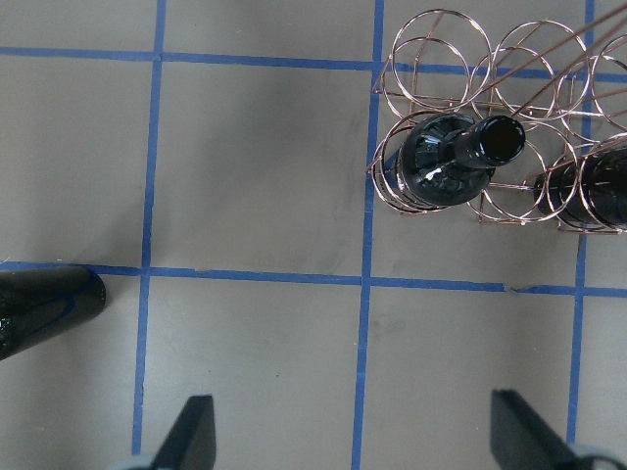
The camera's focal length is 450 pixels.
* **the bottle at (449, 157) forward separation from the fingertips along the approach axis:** 0.154 m
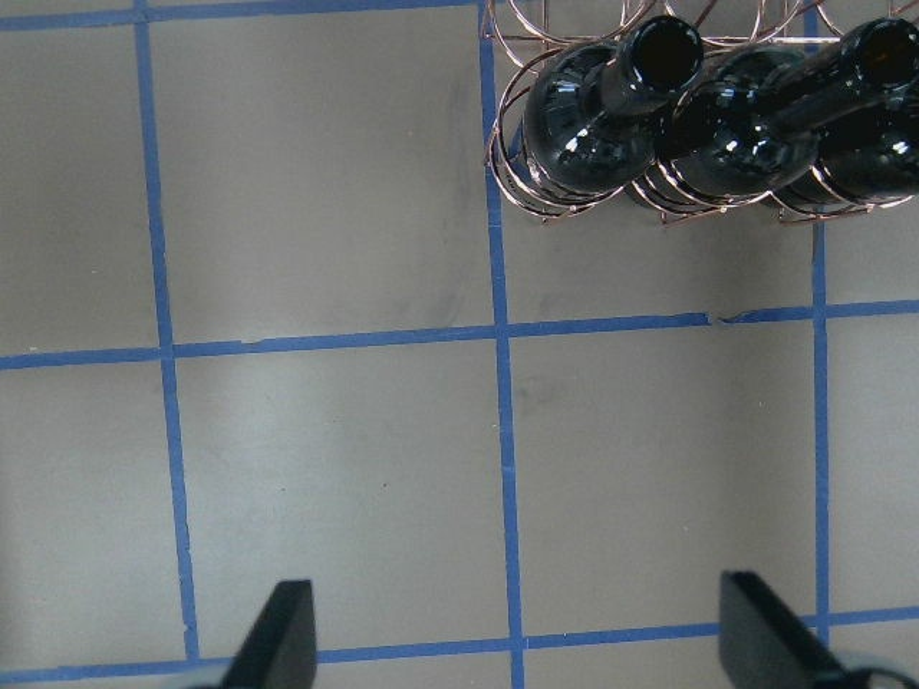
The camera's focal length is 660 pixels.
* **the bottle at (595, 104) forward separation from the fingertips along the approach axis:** 0.141 m
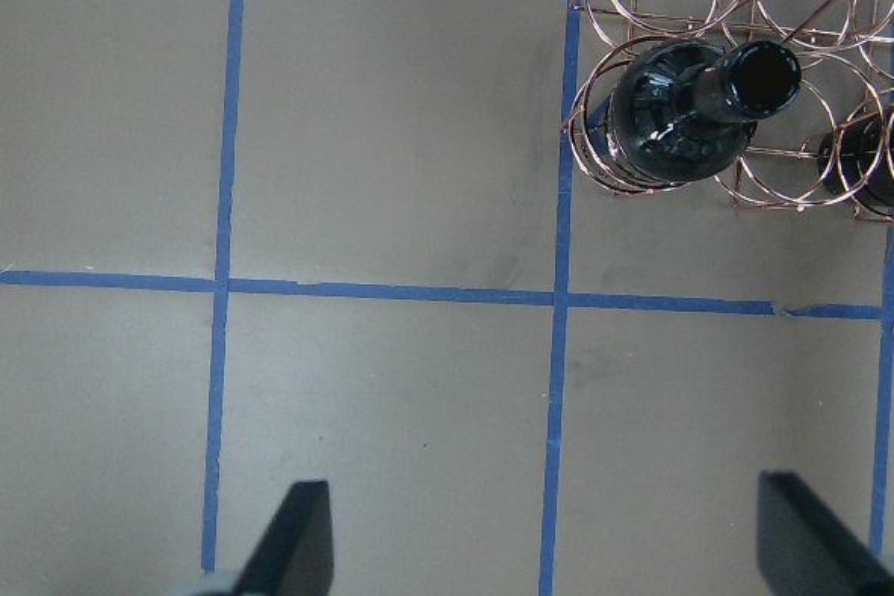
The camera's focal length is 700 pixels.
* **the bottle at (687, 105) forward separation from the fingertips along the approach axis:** 0.155 m
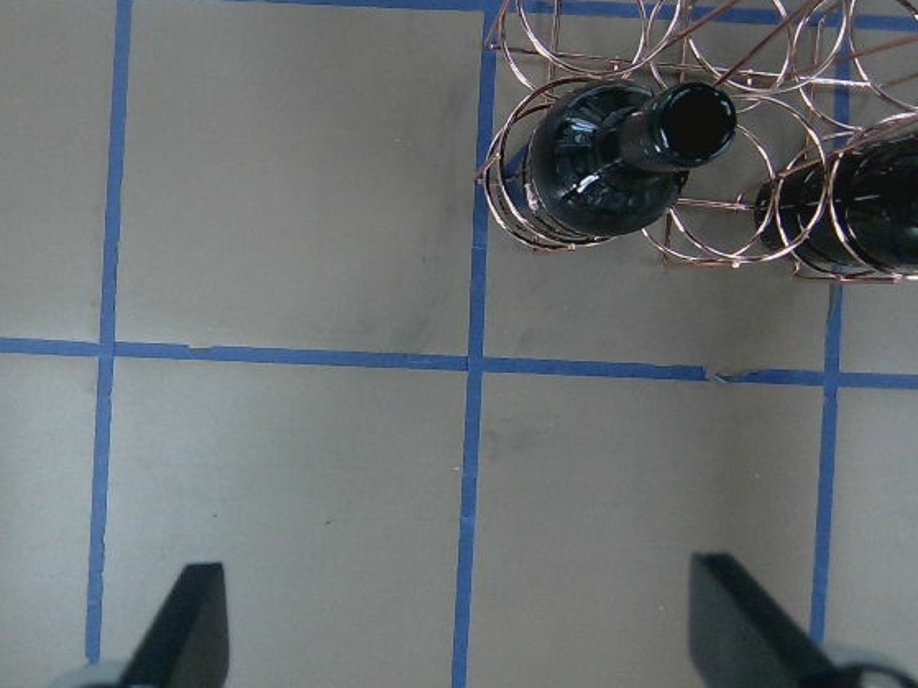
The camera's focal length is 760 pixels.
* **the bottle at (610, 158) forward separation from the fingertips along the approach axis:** 0.156 m
